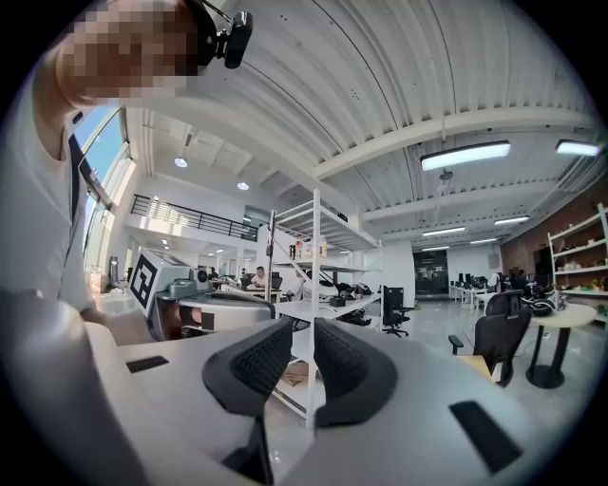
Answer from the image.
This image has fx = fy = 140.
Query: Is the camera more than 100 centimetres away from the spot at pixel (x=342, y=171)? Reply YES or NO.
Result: YES
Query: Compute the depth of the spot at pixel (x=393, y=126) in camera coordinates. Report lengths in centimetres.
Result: 121 centimetres
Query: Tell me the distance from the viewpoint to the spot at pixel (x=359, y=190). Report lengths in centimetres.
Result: 255 centimetres
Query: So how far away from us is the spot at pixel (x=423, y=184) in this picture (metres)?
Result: 2.08 metres
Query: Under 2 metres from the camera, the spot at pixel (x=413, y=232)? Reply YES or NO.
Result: NO
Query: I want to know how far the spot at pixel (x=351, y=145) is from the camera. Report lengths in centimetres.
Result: 159 centimetres
